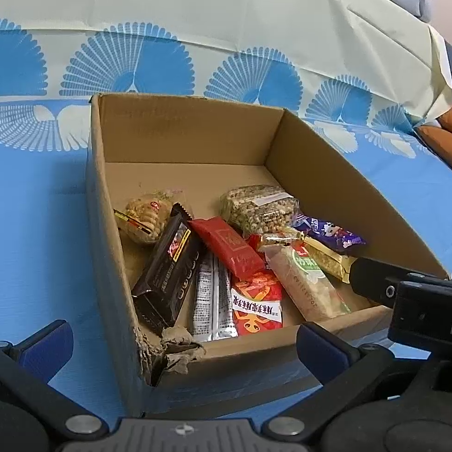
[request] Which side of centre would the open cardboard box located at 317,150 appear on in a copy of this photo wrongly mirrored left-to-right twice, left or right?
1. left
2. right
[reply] 2. right
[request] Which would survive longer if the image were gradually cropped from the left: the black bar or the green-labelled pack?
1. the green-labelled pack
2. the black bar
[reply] 1. the green-labelled pack
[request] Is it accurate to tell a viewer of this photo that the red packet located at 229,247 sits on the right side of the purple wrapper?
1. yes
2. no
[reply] 2. no
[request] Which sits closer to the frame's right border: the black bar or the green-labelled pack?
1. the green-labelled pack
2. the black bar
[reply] 1. the green-labelled pack
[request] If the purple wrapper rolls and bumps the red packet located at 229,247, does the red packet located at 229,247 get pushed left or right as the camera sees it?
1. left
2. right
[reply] 1. left
